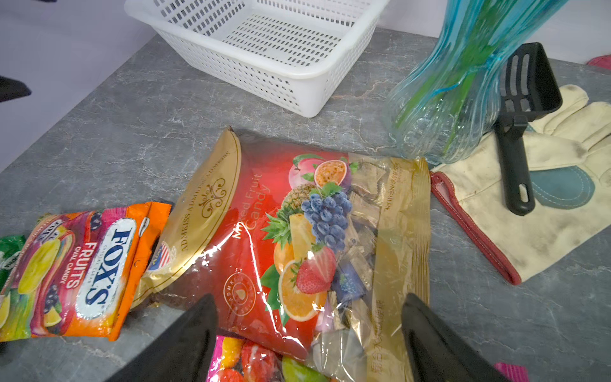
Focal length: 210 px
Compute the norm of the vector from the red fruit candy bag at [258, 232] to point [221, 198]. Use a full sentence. The real-world distance between the red fruit candy bag at [258, 232] and point [221, 198] is approximately 49 millimeters.
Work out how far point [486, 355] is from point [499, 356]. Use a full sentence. Taking depth into account, point [486, 355] and point [499, 356] are 11 millimeters apart.
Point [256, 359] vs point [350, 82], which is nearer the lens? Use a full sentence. Between point [350, 82] and point [256, 359], the nearer to the camera turns out to be point [256, 359].
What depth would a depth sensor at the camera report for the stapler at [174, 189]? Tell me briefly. I can't spot any stapler.
